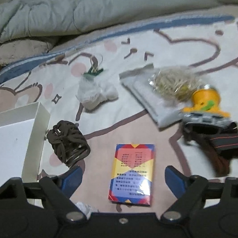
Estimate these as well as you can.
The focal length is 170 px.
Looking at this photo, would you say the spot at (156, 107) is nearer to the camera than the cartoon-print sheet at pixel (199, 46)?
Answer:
Yep
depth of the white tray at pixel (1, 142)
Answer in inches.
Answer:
15.2 inches
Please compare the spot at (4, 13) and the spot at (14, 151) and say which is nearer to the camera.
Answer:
The spot at (14, 151)
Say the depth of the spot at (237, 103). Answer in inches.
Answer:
9.7 inches
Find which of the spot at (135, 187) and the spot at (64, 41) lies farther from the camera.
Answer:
The spot at (64, 41)
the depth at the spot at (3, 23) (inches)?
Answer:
18.4 inches
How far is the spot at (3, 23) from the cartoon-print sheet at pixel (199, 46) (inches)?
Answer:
27.7 inches
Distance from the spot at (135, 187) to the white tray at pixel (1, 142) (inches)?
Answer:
15.7 inches
